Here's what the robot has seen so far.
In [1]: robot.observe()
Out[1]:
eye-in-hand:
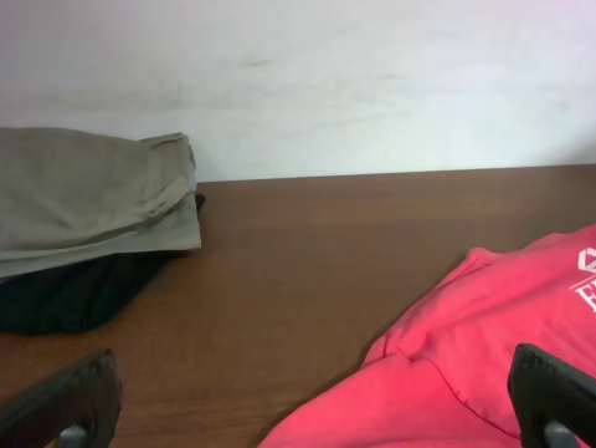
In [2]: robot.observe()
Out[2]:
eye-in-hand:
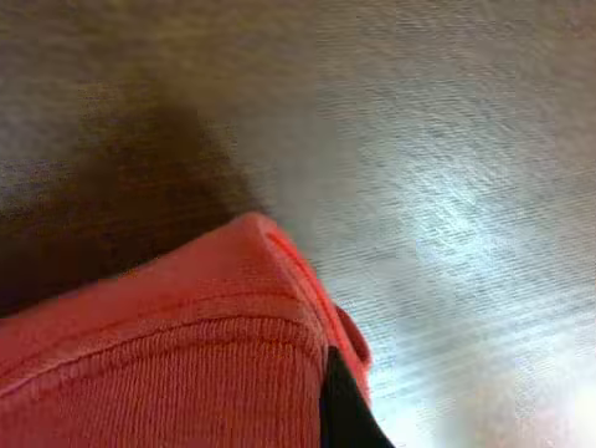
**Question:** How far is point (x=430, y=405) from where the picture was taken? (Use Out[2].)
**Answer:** about 0.196 m

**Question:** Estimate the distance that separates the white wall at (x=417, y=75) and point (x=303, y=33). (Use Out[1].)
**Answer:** about 0.172 m

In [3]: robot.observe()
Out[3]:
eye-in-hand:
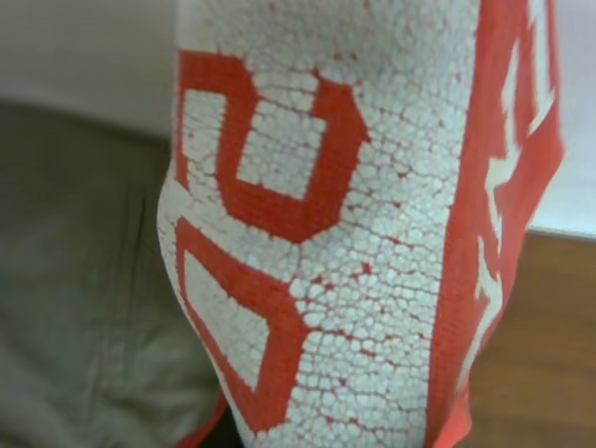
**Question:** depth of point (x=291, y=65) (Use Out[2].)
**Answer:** about 0.112 m

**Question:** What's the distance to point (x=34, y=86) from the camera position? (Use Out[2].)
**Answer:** about 0.098 m

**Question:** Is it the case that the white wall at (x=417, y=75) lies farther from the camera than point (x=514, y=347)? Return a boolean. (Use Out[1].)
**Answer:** true

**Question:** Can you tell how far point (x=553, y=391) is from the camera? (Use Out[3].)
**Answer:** about 0.292 m

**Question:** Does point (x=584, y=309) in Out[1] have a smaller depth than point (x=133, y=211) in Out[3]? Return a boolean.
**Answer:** false

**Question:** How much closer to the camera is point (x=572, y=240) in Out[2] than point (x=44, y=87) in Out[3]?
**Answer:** 0.118 m

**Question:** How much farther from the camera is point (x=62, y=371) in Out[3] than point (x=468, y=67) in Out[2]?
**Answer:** 0.119 m

